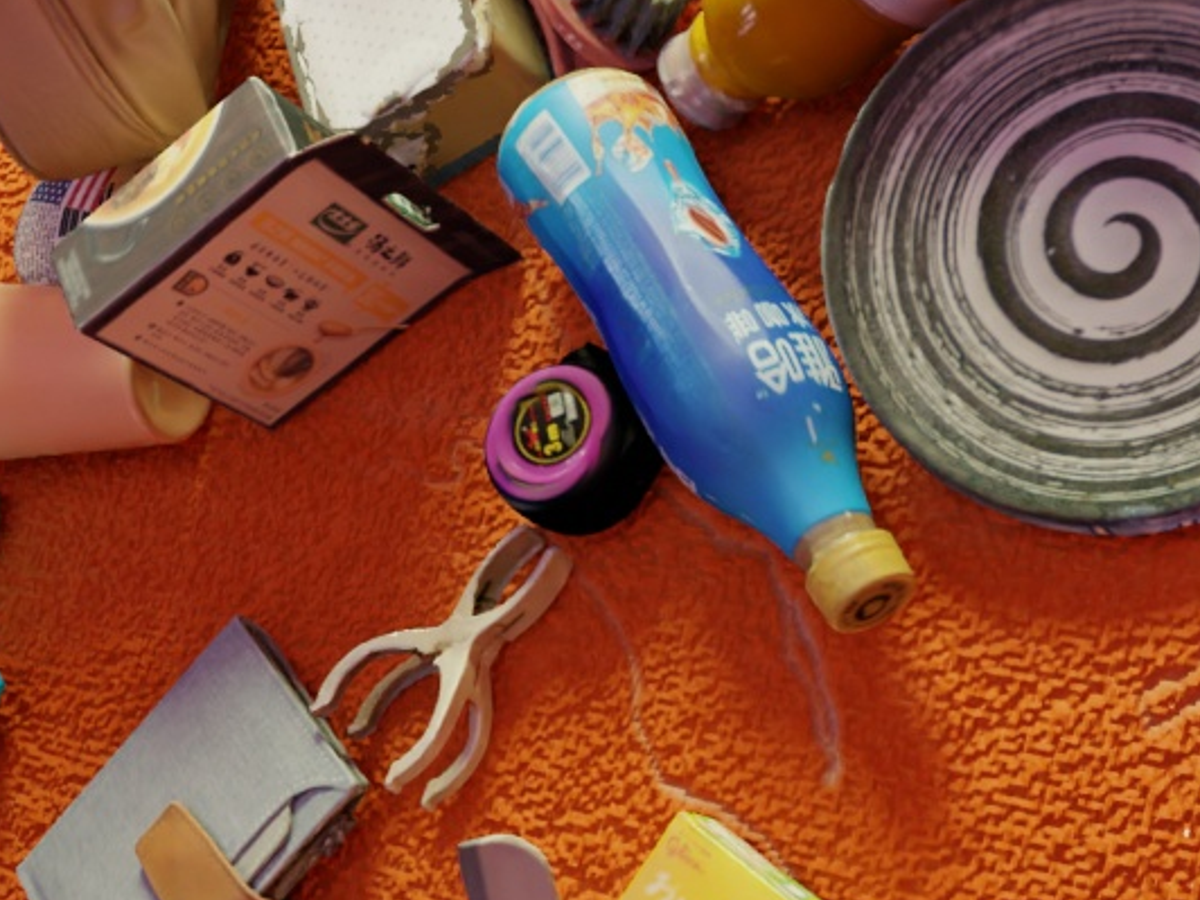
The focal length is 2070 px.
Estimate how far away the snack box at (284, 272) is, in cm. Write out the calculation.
Endpoints: (56, 269), (515, 252)
Physical size ≈ 16.7 cm
Size in the image = √((515 − 56)² + (269 − 252)²) = 459 px
Distance = focal length × physical size / size in the image = 2070 × 16.7 / 459 = 75.3 cm
